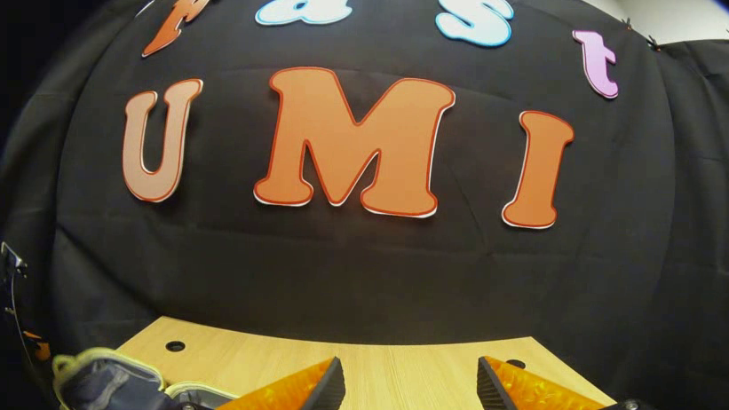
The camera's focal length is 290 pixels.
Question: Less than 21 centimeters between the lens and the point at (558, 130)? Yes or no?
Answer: No

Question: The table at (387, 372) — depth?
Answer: 47.4 centimeters

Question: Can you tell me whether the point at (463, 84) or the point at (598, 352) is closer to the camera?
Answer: The point at (463, 84)

